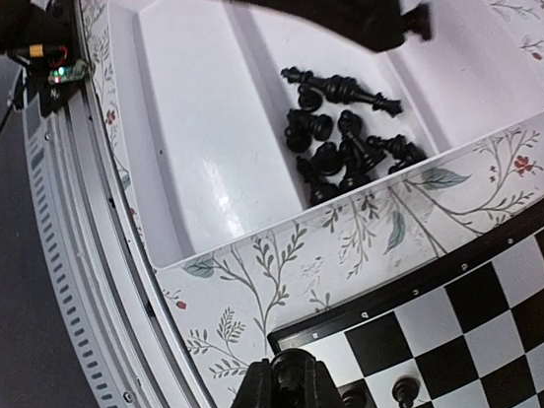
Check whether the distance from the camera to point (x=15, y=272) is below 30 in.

Yes

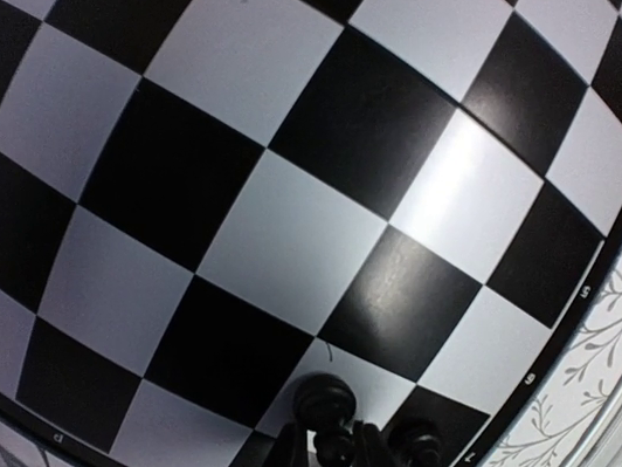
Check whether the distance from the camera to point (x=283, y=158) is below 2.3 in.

No

